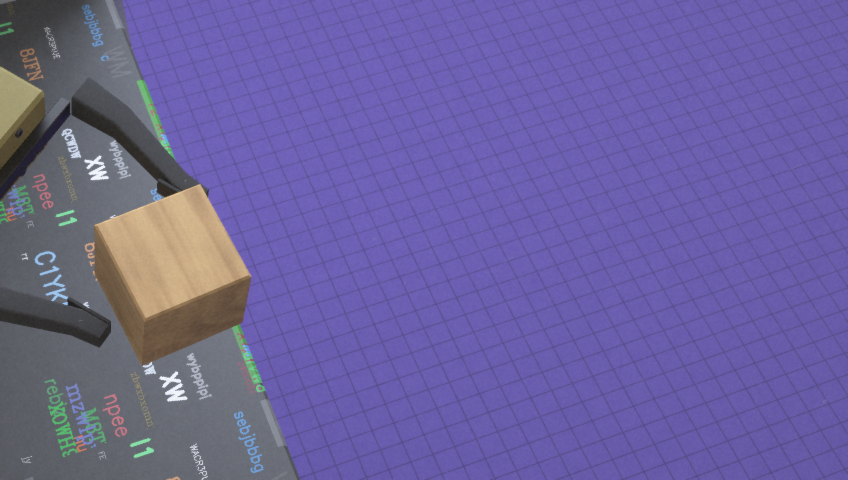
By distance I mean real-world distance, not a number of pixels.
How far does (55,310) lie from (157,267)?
0.054 m

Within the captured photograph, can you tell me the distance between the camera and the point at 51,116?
2.583ft

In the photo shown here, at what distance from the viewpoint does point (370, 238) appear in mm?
1811

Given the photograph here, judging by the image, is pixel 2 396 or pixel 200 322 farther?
pixel 2 396

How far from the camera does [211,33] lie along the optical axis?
199.9 centimetres

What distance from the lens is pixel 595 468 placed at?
1639 mm

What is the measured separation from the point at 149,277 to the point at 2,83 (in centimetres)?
13.1

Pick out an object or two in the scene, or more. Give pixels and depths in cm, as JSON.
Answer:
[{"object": "cube", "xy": [171, 274], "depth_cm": 73.5}]

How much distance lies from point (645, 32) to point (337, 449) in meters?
0.731

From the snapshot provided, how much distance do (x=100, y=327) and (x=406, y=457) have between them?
93.4 centimetres

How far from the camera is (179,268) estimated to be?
0.737 meters

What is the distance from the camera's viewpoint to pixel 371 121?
191.6 cm

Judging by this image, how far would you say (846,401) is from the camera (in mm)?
1693

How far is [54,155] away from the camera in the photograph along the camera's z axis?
1053 millimetres

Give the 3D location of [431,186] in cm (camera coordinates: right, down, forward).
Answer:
(0.9, -6.5, 185.8)

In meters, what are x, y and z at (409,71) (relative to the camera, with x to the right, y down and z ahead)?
(-0.019, -0.217, 1.967)

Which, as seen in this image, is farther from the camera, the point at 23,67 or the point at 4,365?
the point at 23,67

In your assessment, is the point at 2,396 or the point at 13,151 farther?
the point at 2,396
